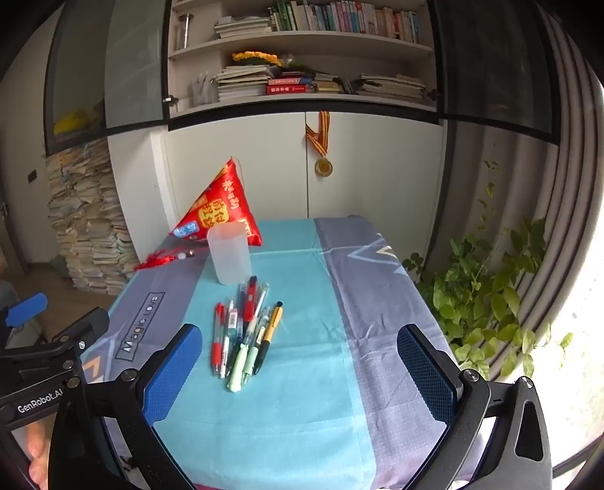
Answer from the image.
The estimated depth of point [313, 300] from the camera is 0.370m.
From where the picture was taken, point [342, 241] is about 0.524m away.
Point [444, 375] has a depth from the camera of 0.064m.
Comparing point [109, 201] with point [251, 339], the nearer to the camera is point [251, 339].
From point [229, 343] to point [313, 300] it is 0.149m.
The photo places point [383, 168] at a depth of 0.752m.
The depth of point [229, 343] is 0.297m.
